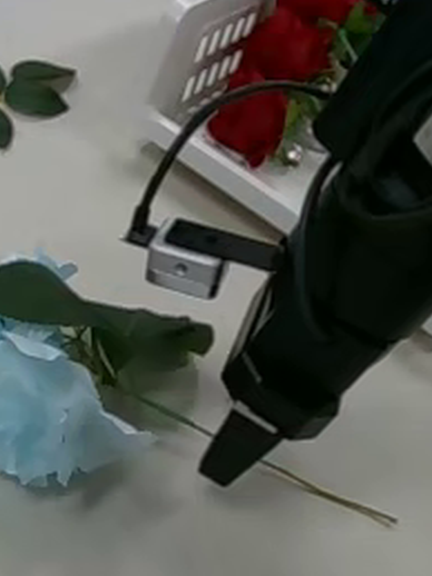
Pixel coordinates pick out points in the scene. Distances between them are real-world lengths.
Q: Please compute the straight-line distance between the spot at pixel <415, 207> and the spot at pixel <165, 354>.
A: 9.6 in
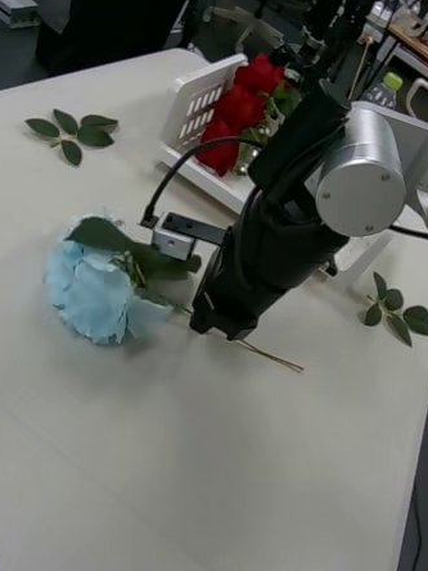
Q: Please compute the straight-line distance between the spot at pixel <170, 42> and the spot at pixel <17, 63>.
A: 27.6 in
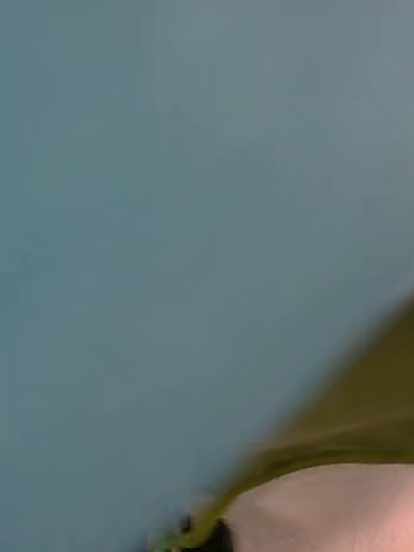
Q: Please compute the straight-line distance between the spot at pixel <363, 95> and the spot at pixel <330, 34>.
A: 0.5 in
